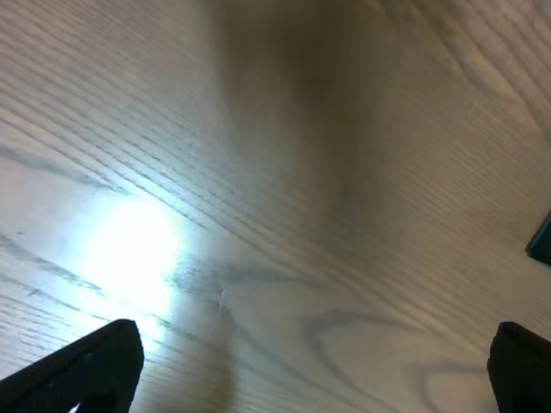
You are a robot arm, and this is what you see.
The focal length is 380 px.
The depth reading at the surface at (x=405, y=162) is 266 mm.
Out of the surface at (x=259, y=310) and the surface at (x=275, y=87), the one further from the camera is the surface at (x=259, y=310).
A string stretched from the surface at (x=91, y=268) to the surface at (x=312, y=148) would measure 164 mm.
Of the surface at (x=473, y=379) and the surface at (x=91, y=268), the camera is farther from the surface at (x=473, y=379).
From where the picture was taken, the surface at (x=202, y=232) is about 260 mm away.
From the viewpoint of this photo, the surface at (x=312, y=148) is 255 mm away.
